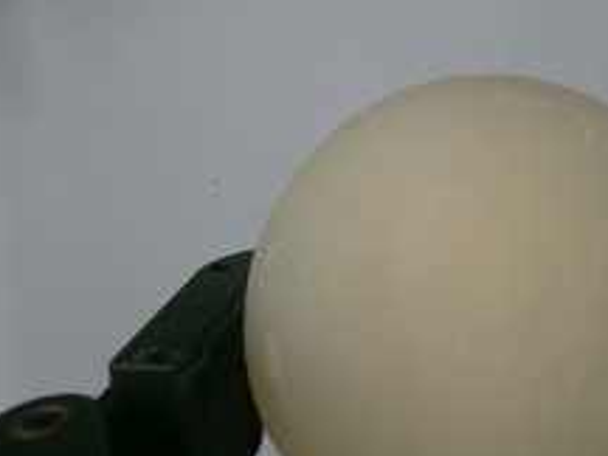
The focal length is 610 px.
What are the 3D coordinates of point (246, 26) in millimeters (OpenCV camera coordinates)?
(-22, -83, 262)

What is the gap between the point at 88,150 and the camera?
0.259 meters

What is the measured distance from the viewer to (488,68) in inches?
9.22

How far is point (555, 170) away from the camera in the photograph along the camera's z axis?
0.067 m

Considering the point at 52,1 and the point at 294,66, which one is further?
the point at 52,1

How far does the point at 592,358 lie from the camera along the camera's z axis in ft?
0.203

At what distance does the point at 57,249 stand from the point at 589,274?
0.222m

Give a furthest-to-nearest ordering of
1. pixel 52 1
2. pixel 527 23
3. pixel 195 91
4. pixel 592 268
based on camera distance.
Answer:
pixel 52 1, pixel 195 91, pixel 527 23, pixel 592 268

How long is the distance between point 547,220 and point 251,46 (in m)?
0.212

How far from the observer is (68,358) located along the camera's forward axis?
0.771ft

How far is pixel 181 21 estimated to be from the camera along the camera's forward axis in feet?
0.883

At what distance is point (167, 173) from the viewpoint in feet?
0.817

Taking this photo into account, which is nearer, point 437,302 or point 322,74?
point 437,302

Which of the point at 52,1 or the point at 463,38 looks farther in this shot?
the point at 52,1

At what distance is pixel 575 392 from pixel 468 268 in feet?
0.058

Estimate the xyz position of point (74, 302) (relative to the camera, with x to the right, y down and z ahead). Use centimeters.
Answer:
(-8.2, 2.8, 24.1)

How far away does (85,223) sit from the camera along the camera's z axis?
0.820 feet

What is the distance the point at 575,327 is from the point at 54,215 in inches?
8.95

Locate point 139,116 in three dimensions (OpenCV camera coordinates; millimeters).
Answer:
(-63, -44, 259)

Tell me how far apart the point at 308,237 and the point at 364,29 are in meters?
0.195

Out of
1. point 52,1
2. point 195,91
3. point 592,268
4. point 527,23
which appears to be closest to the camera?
point 592,268

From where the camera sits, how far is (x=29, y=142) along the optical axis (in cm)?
26.6
